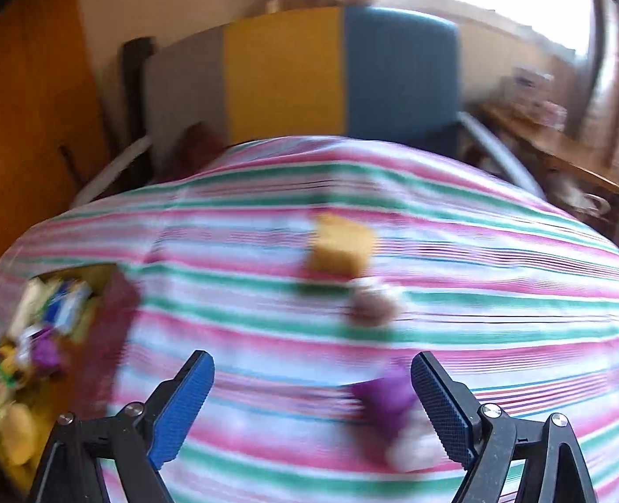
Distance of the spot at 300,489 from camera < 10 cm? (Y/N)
N.

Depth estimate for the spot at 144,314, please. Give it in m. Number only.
0.255

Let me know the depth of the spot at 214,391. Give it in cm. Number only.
19.9

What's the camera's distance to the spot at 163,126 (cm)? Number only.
84.4

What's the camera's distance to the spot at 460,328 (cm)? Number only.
22.4

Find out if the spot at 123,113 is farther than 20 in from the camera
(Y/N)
Y.

